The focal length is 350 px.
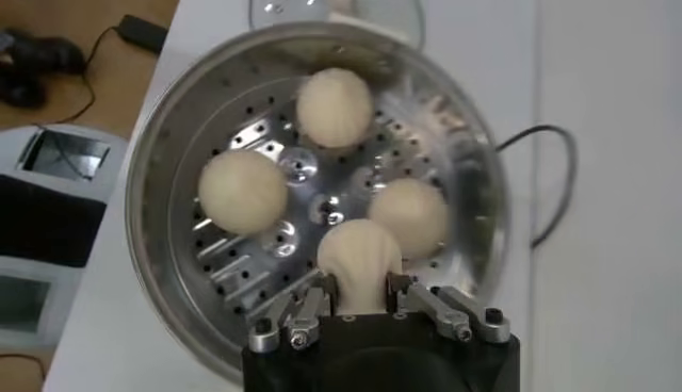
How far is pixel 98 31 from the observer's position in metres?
1.324

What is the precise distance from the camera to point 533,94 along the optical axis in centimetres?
54.6

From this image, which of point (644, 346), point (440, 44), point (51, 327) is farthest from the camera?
point (51, 327)

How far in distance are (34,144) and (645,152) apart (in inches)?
53.31

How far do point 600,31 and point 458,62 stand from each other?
0.222 m

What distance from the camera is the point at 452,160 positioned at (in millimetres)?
324

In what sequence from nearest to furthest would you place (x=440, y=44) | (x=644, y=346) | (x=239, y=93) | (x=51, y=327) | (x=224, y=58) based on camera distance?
(x=224, y=58) < (x=239, y=93) < (x=644, y=346) < (x=440, y=44) < (x=51, y=327)

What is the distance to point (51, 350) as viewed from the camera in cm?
86.2

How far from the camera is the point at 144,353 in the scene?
420 millimetres

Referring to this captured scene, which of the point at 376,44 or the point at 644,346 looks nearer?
the point at 376,44

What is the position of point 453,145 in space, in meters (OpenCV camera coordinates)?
(0.097, -0.049, 0.316)

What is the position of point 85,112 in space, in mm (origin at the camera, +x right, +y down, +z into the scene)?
(-923, -312, 1247)

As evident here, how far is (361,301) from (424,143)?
0.184m

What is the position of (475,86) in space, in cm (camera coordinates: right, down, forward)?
(20.2, -17.5, 54.3)

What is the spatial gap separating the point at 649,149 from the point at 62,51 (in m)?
1.661

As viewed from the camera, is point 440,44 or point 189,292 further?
point 440,44

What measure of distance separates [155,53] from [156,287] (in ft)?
4.561

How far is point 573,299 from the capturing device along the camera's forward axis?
1.462 feet

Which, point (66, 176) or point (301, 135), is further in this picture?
point (66, 176)

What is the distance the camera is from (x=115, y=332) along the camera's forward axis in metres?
0.421

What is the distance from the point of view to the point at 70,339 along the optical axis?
1.354 ft

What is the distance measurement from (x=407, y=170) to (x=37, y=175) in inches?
39.79

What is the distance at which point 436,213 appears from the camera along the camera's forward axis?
0.972ft
